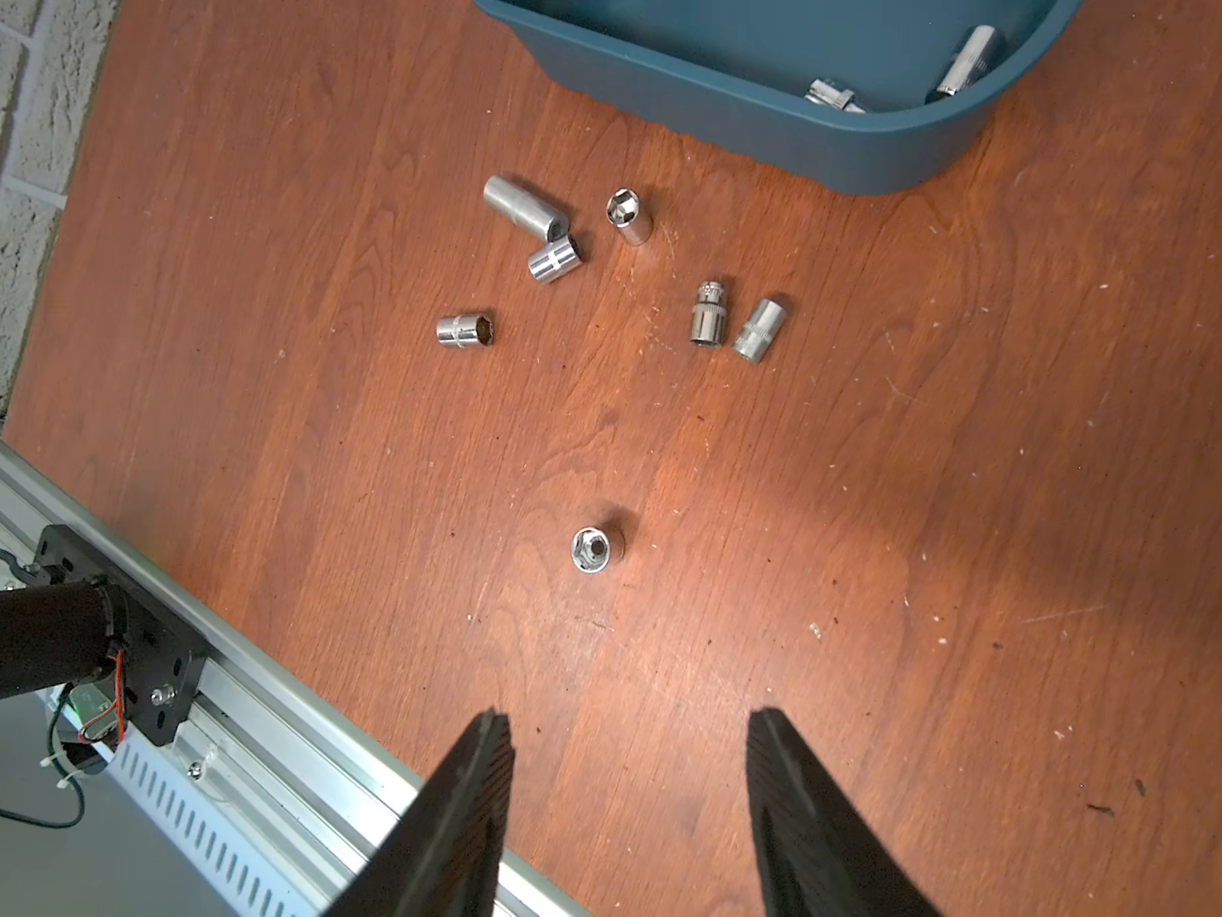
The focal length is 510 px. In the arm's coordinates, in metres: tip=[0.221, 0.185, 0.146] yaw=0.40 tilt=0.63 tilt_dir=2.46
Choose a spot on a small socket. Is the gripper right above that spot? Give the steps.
Small socket: pixel (709, 313)
Going straight down, the gripper lands at: (741, 607)
Offset right in the picture ≈ -0.011 m
Offset up in the picture ≈ 0.120 m
Picture right, in the arm's axes = (cos(yaw), sin(yaw)) = (cos(0.40), sin(0.40)) = (0.921, 0.389)
Picture up, in the arm's axes = (-sin(yaw), cos(yaw)) = (-0.389, 0.921)
Move = offset right * picture right + offset up * picture up = -0.011 * (0.921, 0.389) + 0.120 * (-0.389, 0.921) = (-0.057, 0.106) m
Target = tip + move = (0.221, 0.185) + (-0.057, 0.106) = (0.164, 0.291) m
Distance to move = sqrt((-0.057)^2 + 0.106^2) = 0.120 m
Lined up (within 0.02 m)? 0.120 >= 0.02, so no
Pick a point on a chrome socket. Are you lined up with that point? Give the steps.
Chrome socket: pixel (536, 218)
Going straight down, the gripper lands at: (741, 607)
Offset right in the picture ≈ -0.099 m
Offset up in the picture ≈ 0.174 m
Picture right, in the arm's axes = (cos(yaw), sin(yaw)) = (cos(0.40), sin(0.40)) = (0.921, 0.389)
Picture up, in the arm's axes = (-sin(yaw), cos(yaw)) = (-0.389, 0.921)
Move = offset right * picture right + offset up * picture up = -0.099 * (0.921, 0.389) + 0.174 * (-0.389, 0.921) = (-0.159, 0.122) m
Target = tip + move = (0.221, 0.185) + (-0.159, 0.122) = (0.062, 0.307) m
Distance to move = sqrt((-0.159)^2 + 0.122^2) = 0.200 m
Lined up (within 0.02 m)? 0.200 >= 0.02, so no
